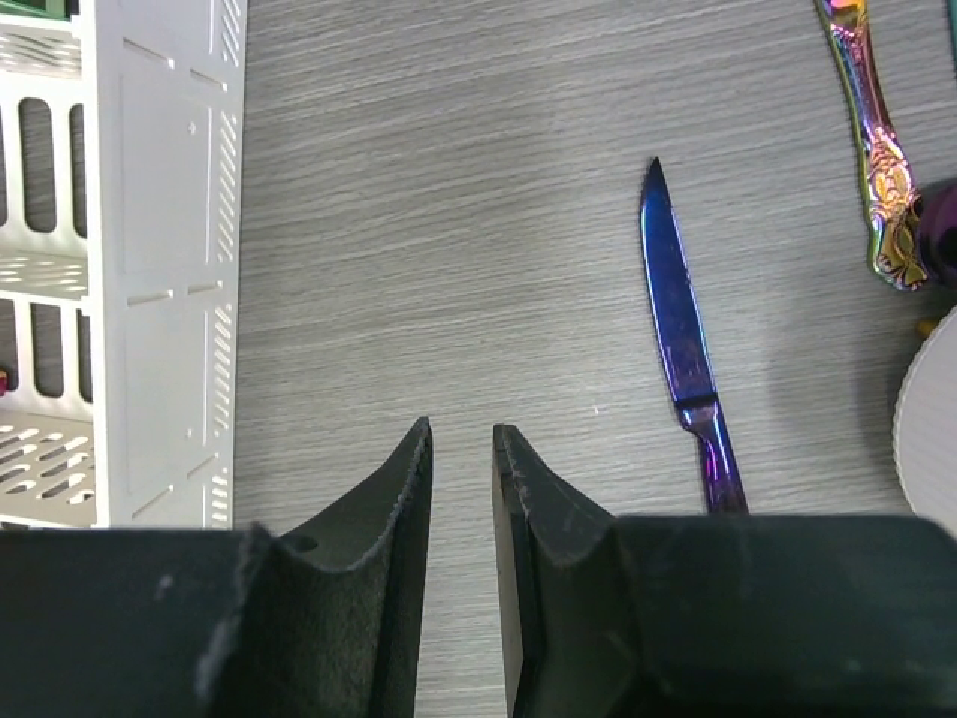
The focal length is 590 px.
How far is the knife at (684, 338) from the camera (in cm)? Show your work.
Real size ~ 1.9 cm
Opposite edges: (659, 345), (703, 334)
Size in pixels = sqrt((703 - 659)**2 + (345 - 334)**2) = 45 px
Distance = focal length * real size / size in pixels = 590 * 1.9 / 45 = 24.9 cm
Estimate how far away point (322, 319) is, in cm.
26.9
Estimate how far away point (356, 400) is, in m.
0.28
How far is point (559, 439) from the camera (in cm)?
27.2
